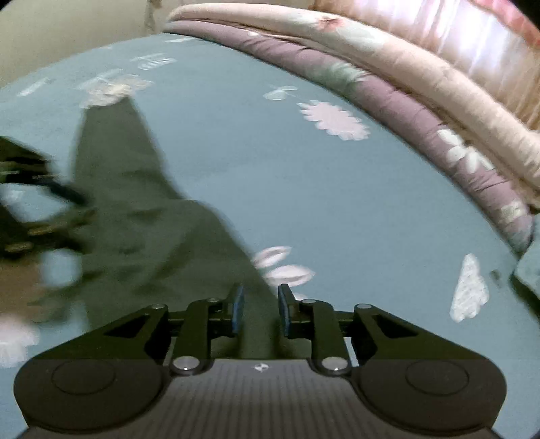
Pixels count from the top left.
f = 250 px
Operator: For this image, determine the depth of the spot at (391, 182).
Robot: around 25.9 centimeters
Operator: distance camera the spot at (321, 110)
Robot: around 32.1 centimeters
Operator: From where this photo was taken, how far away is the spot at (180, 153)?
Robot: around 25.6 centimeters
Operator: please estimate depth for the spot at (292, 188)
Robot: around 24.1 centimeters
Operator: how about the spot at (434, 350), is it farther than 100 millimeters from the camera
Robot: no
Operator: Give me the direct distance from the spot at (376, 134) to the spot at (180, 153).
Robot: around 25.7 centimeters
